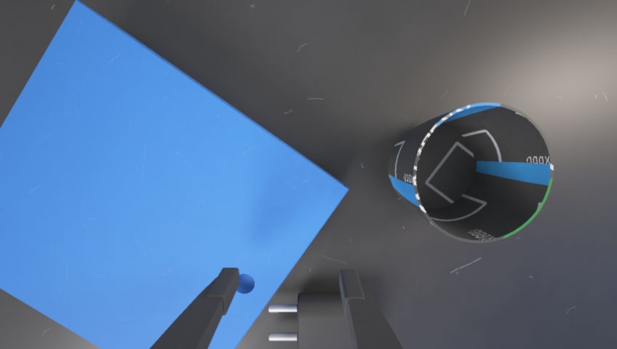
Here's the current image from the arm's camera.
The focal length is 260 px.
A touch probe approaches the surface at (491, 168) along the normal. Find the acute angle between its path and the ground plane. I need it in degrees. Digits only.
7
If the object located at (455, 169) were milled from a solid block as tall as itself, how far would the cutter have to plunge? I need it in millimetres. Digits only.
46
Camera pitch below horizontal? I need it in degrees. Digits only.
84
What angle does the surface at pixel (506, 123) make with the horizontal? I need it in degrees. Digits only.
87
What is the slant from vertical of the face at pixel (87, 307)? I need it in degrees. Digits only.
90
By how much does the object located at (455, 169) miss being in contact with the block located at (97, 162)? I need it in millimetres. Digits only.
27
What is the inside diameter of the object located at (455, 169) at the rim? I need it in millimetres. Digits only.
61
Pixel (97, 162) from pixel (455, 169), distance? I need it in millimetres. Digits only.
203
